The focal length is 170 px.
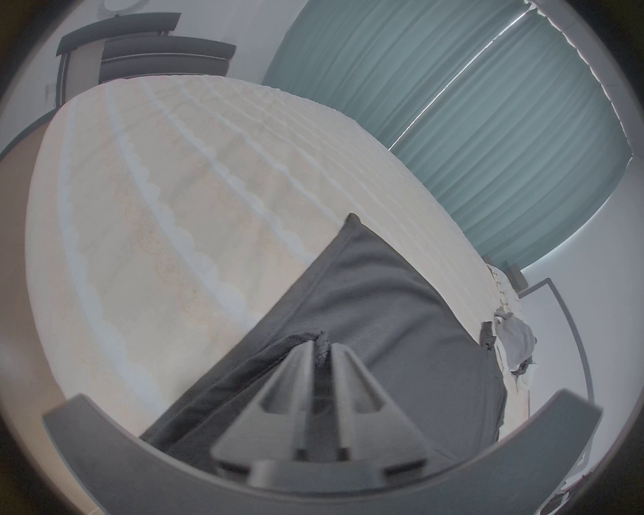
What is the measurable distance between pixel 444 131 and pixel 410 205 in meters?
1.22

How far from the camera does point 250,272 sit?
4.96 inches

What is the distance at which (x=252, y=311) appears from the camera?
11.2cm

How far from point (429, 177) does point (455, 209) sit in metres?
0.37

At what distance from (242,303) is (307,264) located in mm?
68

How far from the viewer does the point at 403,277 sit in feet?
0.70

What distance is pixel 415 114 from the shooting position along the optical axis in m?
1.04

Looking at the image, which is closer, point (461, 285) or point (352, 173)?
point (352, 173)

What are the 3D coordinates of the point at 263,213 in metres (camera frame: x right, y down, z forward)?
(-0.055, -0.043, 0.162)

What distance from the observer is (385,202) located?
35.3 cm

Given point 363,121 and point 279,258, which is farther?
point 363,121

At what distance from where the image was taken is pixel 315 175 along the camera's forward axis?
25.4cm

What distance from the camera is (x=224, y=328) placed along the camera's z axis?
9.7cm

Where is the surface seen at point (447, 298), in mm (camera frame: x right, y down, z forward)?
(247, 79, 290)

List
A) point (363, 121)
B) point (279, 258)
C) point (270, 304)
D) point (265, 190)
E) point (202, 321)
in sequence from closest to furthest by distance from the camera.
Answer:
point (202, 321) < point (270, 304) < point (279, 258) < point (265, 190) < point (363, 121)

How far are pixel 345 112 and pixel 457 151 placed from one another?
1.02 metres

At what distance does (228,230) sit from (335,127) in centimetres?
65.2

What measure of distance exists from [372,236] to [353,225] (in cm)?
3.2

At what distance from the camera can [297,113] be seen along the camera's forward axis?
423mm

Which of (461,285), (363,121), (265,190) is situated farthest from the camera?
(363,121)

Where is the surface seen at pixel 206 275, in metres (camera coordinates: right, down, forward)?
(-0.079, 0.012, 0.107)

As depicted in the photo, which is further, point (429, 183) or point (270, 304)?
point (429, 183)

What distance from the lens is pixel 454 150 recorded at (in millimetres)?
1040
